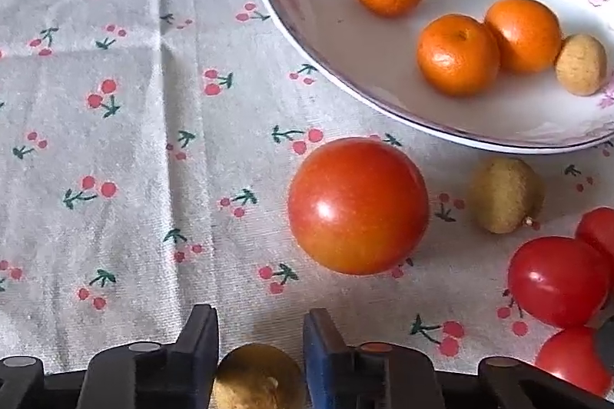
Input: Look at the greenish longan @ [505, 195]: is the large tomato @ [359, 206] to its left or its right in the photo?
Output: left
Input: What should the robot do to move the large tomato @ [359, 206] to where the small tan longan @ [257, 389] is? Give the distances along the camera's left/right, up/down and forward/back. Give it in inches.
Output: left by 1.1 in; down by 1.8 in; back by 0.9 in
Input: From the viewpoint of the camera, is the cherry-print cloth @ [34, 131] to the right or left of the large tomato @ [359, 206]?
Output: left
Input: Imagine the robot picked up the cherry-print cloth @ [34, 131] and placed it at the small tan longan @ [257, 389]. Would it have moved the object closer to the camera or farther from the camera?
Output: closer
Input: The cherry-print cloth @ [34, 131] doesn't move. Which direction in the frame, up or down, does the greenish longan @ [505, 195] have to travel to reach it?
Output: up
Input: Is the large tomato @ [359, 206] more than 2.3 in wide from edge to edge?
Output: no
